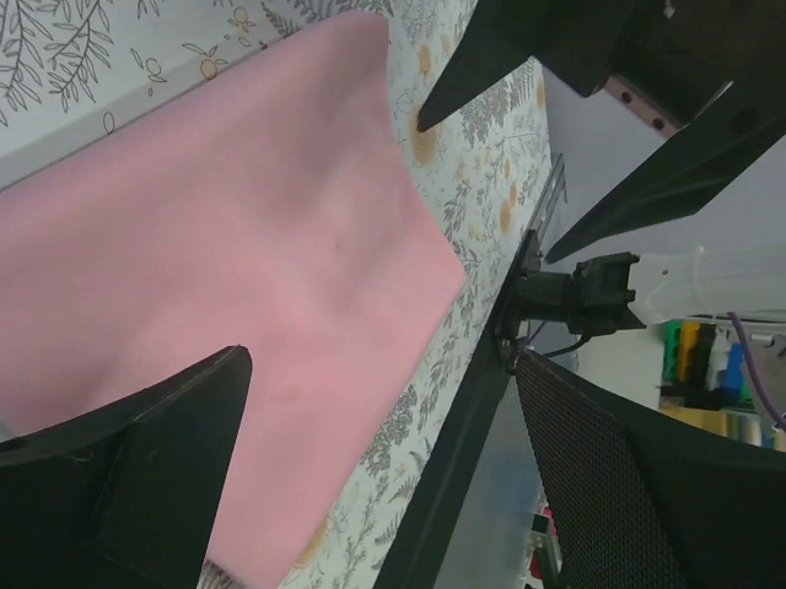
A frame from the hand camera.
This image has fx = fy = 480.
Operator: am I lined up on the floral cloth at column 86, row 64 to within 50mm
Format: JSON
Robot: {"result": false}
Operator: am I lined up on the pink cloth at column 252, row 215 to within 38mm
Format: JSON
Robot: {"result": false}
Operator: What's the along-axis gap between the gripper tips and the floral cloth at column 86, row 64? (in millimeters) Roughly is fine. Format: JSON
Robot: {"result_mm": 82}
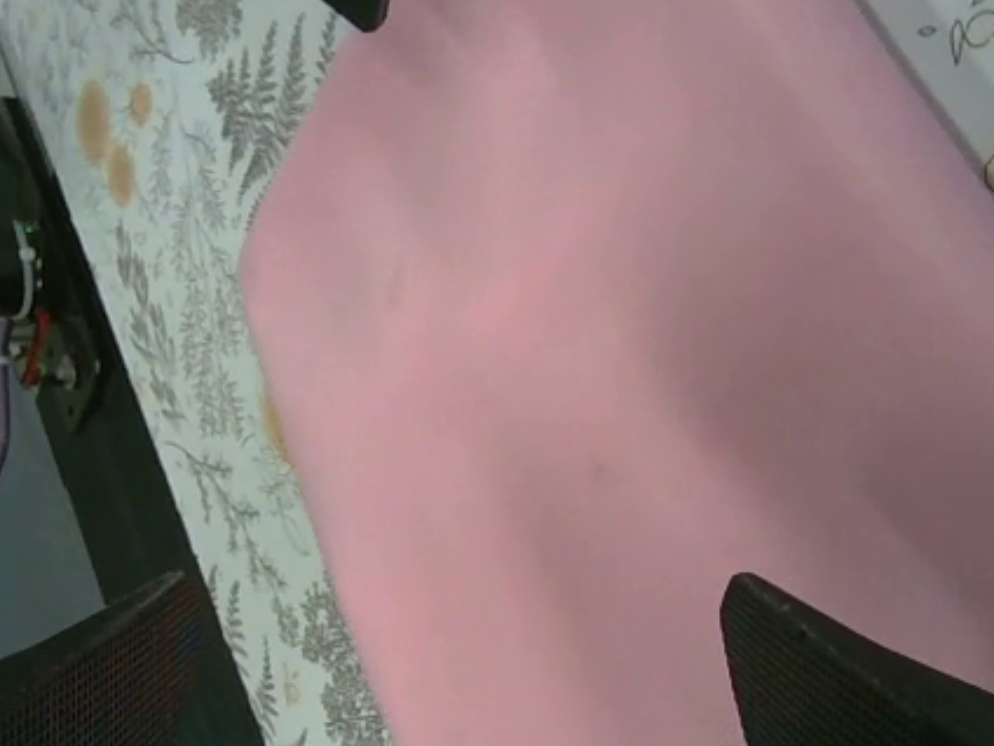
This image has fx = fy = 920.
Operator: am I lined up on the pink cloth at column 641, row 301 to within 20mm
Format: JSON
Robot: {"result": false}
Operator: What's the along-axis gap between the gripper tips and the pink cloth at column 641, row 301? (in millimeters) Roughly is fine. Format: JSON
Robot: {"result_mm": 80}
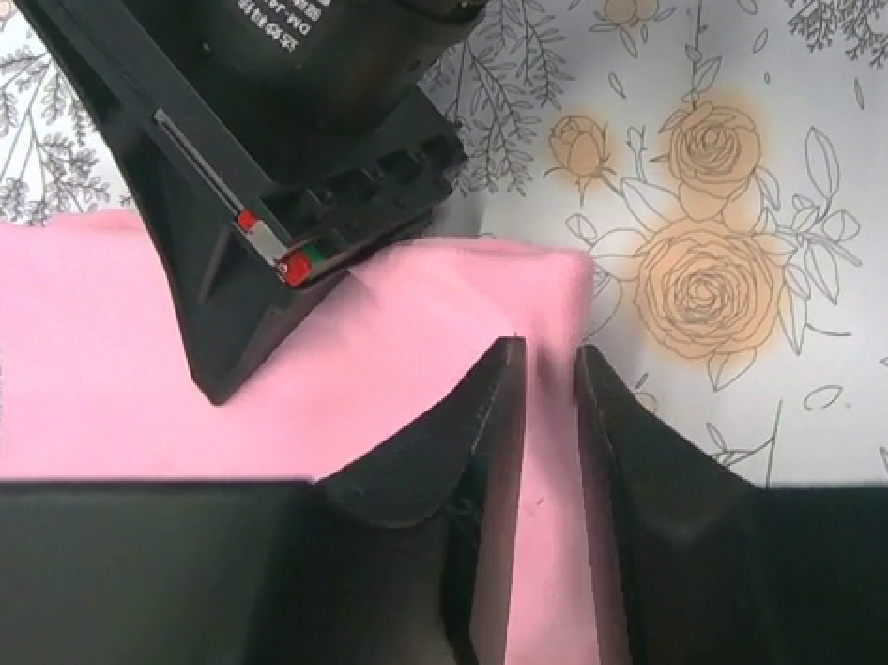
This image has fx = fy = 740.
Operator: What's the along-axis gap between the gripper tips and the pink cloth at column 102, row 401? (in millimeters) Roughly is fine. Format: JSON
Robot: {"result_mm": 28}
